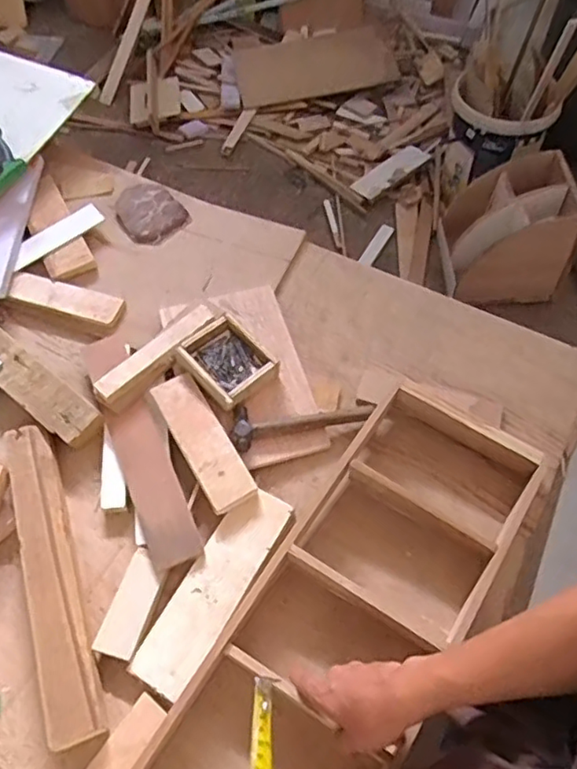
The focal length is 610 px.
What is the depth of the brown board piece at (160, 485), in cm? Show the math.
Edge pixels: (130, 406), (183, 563)
Real span ≈ 20.7 cm
Apparent span = √((183 − 130)² + (563 − 406)²) = 166 px
Distance = focal length × real span / apparent span = 610 × 20.7 / 166 = 76.1 cm
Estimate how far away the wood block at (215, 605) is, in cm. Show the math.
Edge pixels: (274, 496), (149, 687)
Real span ≈ 26.5 cm
Apparent span = √((274 − 149)² + (687 − 496)²) = 228 px
Distance = focal length × real span / apparent span = 610 × 26.5 / 228 = 70.9 cm
